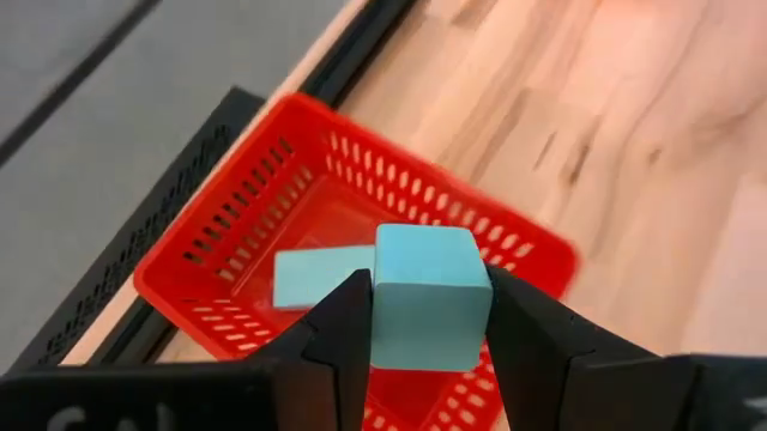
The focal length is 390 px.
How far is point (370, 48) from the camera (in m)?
0.251
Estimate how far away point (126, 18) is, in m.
1.441
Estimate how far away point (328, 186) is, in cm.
22.7
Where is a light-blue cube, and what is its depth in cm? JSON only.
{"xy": [433, 289], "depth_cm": 9.2}
